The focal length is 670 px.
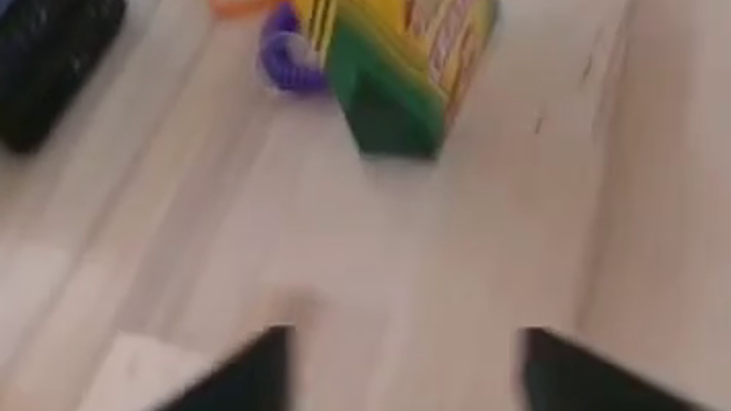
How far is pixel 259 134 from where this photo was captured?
0.789 feet

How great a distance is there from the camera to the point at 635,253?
17.8 cm

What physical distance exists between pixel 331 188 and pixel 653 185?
9.7cm

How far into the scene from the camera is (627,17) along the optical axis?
0.23m

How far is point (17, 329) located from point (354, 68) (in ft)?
0.47

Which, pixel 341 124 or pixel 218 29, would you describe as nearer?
pixel 341 124

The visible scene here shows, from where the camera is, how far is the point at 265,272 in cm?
20.6

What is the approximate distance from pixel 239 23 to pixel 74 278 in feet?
0.41

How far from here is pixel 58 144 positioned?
0.881 ft

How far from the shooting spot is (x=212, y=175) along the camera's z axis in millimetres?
236

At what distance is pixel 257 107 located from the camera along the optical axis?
0.25 metres

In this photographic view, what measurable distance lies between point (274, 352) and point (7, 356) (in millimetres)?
163

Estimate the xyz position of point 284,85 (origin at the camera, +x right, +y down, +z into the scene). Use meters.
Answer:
(-0.029, -0.043, 0.242)

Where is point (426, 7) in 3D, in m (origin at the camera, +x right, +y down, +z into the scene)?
(0.016, -0.053, 0.181)

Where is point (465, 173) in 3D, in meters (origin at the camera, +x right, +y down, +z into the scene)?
(0.031, -0.010, 0.207)

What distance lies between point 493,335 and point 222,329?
81 mm

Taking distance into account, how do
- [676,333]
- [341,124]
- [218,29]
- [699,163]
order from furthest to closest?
1. [218,29]
2. [341,124]
3. [699,163]
4. [676,333]

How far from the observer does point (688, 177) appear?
186 millimetres

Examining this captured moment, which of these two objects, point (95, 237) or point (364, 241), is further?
point (95, 237)

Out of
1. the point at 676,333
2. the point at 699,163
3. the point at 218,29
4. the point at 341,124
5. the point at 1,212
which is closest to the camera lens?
the point at 676,333

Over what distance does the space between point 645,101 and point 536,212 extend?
5.0cm

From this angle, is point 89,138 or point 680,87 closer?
point 680,87

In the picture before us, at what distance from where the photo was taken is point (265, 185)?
22.6cm
